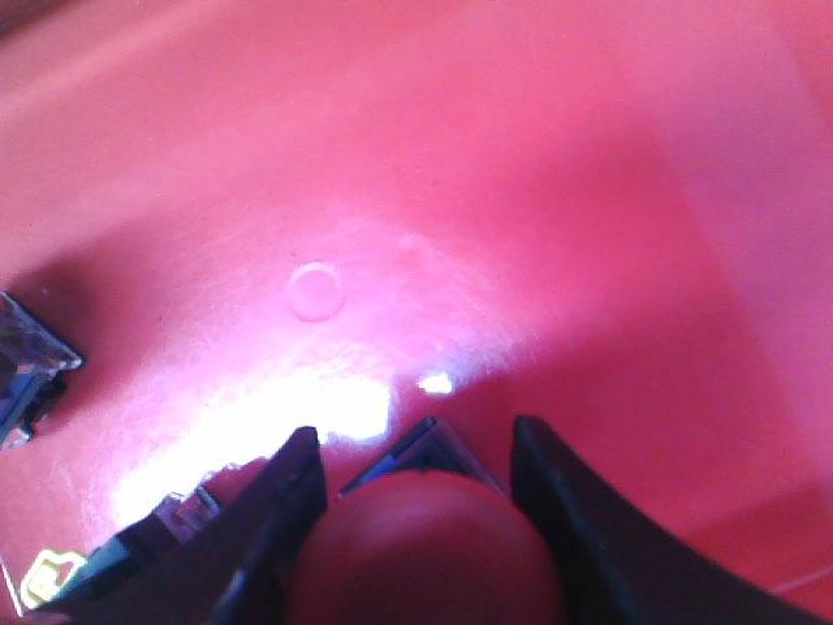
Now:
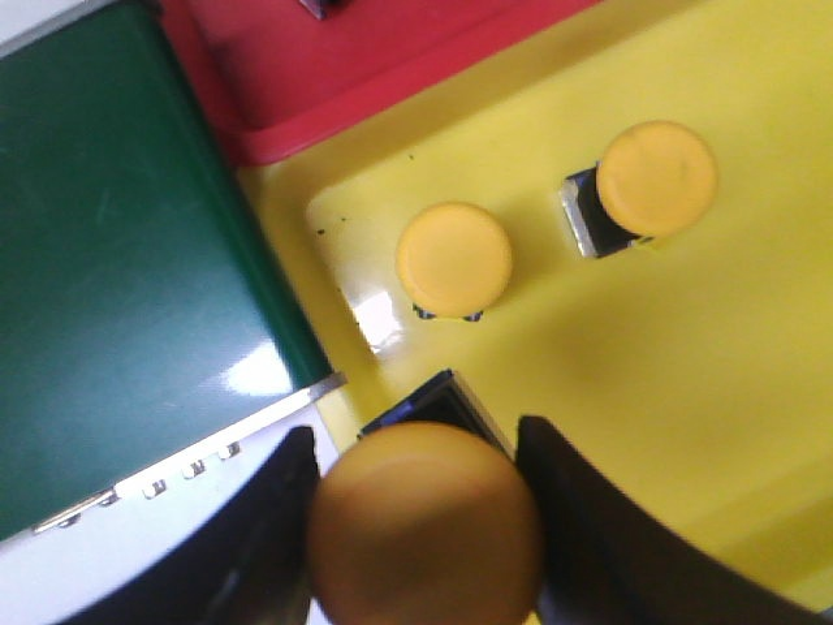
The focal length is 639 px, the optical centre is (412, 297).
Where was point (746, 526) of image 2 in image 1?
out of view
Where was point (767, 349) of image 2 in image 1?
out of view
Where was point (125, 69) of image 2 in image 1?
out of view
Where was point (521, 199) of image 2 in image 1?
out of view
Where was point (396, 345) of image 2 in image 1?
out of view
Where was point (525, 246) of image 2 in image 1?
out of view
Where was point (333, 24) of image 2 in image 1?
out of view
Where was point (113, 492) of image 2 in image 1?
out of view
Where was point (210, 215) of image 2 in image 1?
out of view
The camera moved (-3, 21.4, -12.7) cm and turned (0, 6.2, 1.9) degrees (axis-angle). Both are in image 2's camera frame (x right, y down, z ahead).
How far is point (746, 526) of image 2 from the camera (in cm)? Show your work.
In image 1: out of view, so can't triangulate
Depth by eye ~ 26.8 cm
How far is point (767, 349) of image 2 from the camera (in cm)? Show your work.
In image 1: out of view, so can't triangulate
Depth by eye ~ 27.2 cm
